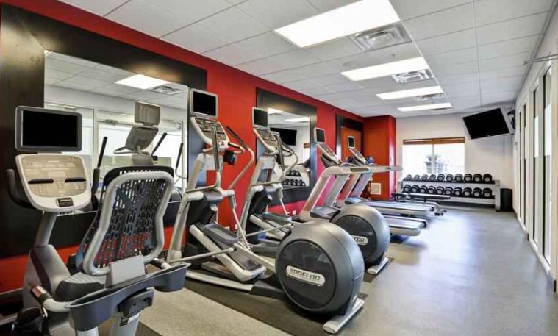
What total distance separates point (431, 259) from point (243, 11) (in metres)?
3.98

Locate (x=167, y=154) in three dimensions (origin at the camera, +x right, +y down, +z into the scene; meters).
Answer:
(-1.58, -0.19, 4.11)

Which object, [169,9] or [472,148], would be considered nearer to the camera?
[169,9]

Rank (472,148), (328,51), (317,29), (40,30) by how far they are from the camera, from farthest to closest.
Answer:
(472,148) → (328,51) → (317,29) → (40,30)

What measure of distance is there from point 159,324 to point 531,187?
5737mm

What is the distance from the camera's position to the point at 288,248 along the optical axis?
261 cm

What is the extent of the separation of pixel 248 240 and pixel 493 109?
743 centimetres

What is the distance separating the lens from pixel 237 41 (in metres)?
3.93

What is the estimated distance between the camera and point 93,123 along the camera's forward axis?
3483 millimetres

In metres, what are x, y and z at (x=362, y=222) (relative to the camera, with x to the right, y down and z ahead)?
(1.02, 0.67, 3.56)

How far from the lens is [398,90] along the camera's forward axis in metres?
6.49

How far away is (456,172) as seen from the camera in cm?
960

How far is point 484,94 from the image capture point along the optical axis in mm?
6791

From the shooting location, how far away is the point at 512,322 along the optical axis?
2.42m

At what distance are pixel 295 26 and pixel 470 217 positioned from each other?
6570mm

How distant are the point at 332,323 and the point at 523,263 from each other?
10.6ft

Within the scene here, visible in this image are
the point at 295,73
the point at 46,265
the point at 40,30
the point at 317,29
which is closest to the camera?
the point at 46,265

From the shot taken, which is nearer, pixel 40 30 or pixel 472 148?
pixel 40 30

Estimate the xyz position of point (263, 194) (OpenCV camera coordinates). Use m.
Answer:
(-0.23, 0.40, 4.36)

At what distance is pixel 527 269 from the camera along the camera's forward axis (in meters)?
3.65

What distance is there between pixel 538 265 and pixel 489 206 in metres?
5.69

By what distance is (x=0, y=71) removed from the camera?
261 centimetres

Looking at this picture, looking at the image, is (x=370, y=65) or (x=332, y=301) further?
(x=370, y=65)
